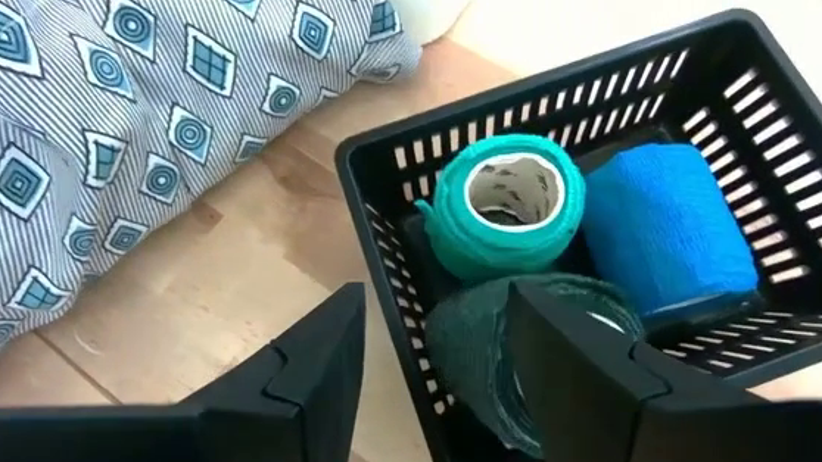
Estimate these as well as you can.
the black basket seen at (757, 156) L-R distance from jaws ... right 0.122 m
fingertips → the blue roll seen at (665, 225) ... 0.092 m
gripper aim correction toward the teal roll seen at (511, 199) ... right 0.028 m and up 0.005 m
